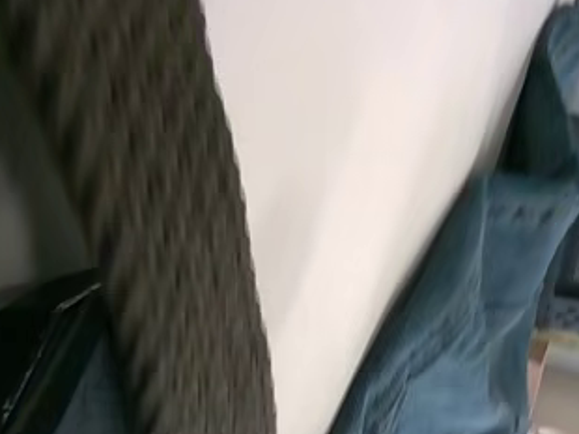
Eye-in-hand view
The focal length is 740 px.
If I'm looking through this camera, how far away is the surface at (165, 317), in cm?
7.0 centimetres.
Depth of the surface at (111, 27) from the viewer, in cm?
6.1 centimetres.
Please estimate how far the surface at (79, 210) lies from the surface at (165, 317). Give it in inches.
0.5 inches.
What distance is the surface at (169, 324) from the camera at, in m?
0.070 metres.
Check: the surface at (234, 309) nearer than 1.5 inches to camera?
No.
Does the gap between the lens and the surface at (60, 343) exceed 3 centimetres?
Yes.
